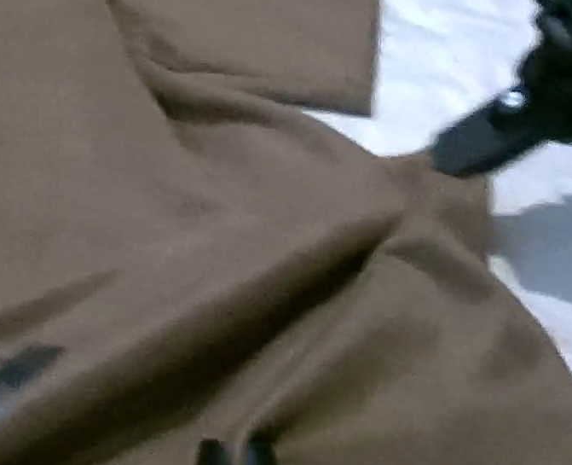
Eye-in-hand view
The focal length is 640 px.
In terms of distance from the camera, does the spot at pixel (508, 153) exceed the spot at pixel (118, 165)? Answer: no
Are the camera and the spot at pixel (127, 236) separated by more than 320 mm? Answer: no
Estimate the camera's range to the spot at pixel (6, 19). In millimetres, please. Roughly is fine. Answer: ~341 mm
